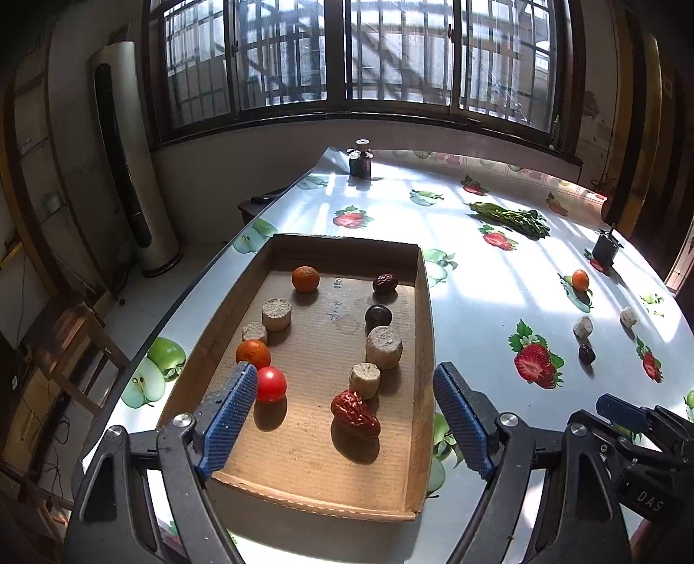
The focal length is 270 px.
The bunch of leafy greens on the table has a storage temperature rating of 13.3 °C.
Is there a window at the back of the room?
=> Yes, a barred one
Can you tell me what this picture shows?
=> A gripper reaches over a sunlit table with a fruit-patterned cloth, where a shallow cardboard box holds small red, orange, dark and beige food items.
Find the distance between the cardboard tray @ x=423, y=347 and the camera. Report lengths in cm.
=> 23.2 cm
Distance from the cardboard tray @ x=423, y=347 to the cherry tomato @ x=271, y=384 (cm)?
=> 13.6 cm
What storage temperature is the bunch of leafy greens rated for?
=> The leafy greens are rated for storage at 13.3 °C.
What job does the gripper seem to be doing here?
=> Picking or sorting food items
